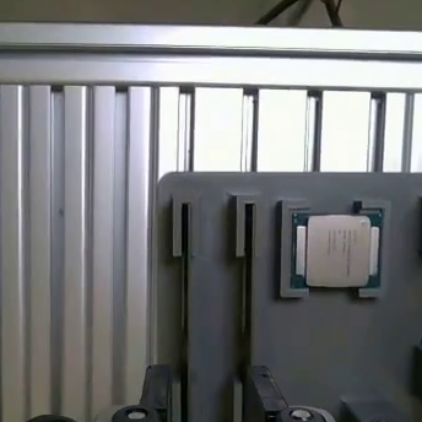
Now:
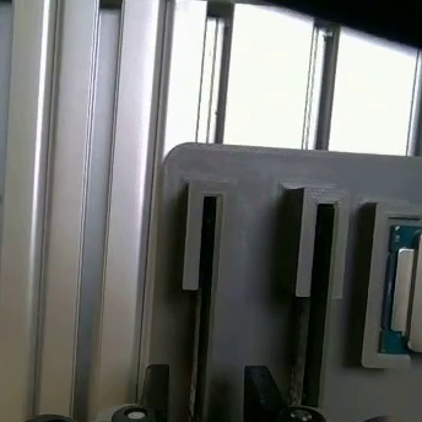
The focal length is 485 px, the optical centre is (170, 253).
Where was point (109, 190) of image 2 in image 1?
[127, 203]
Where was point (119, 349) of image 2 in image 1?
[139, 298]
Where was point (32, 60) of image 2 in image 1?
[77, 129]
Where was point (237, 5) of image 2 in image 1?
[197, 88]
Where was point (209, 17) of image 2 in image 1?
[181, 95]
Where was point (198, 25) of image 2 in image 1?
[173, 102]
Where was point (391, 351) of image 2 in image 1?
[298, 287]
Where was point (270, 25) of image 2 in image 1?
[217, 99]
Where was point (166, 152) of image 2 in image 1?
[159, 178]
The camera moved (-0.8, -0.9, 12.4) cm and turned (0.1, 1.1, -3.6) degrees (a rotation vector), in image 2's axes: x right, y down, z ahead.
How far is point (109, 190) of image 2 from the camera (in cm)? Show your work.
Match in image 1: (127, 203)
Lens distortion: small
Corrected for the turn = (127, 203) rotated by (-0.1, -1.1, 3.6) degrees = (121, 201)
Disparity in x = 121 - 109 = 12 px
Pixels from centre = 121 - 170 = -49 px
Depth = (focal length · move right - pixels from centre · move ahead) / disparity = (485 · (-0.8) - (-49) · 12.4) / 12 = (-388 - (-607.6)) / 12 = 219.6 / 12 = 18.3 cm
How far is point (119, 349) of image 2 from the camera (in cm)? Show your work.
Match in image 1: (139, 298)
Lens distortion: small
Corrected for the turn = (139, 298) rotated by (-0.1, -1.1, 3.6) degrees = (127, 297)
Disparity in y = 297 - 349 = -52 px
Pixels from centre = 297 - 253 = 44 px
Depth = (focal length · move down - pixels from centre · move ahead) / disparity = (485 · (-0.9) - 44 · 12.4) / (-52) = (-436.5 - 545.6) / (-52) = -982.1 / (-52) = 18.9 cm
